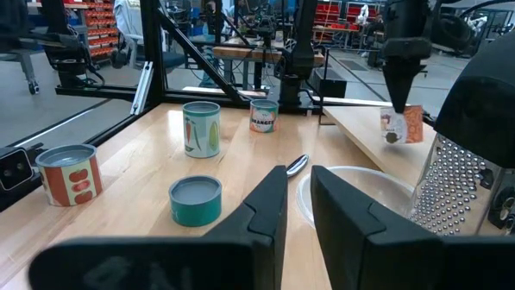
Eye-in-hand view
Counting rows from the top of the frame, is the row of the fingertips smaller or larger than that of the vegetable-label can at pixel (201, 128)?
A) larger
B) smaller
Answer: A
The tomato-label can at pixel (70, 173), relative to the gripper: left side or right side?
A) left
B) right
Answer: A
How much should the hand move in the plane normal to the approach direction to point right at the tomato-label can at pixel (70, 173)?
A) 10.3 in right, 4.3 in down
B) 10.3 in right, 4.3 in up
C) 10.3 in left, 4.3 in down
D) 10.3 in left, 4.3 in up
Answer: C
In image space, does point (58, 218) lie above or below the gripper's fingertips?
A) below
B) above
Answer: A
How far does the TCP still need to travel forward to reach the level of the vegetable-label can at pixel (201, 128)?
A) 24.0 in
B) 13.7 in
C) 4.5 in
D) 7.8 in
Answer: B
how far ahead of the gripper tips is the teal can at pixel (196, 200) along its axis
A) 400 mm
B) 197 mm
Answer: B
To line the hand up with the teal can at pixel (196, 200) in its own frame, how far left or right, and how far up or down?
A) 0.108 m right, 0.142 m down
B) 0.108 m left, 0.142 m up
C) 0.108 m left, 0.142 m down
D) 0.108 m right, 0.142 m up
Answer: C
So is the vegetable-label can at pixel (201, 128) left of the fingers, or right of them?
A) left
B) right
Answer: A
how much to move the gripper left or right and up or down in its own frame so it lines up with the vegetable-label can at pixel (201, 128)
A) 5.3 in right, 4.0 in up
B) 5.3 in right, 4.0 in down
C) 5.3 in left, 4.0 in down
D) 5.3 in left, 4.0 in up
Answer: C
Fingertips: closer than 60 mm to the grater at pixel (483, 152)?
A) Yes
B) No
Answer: B
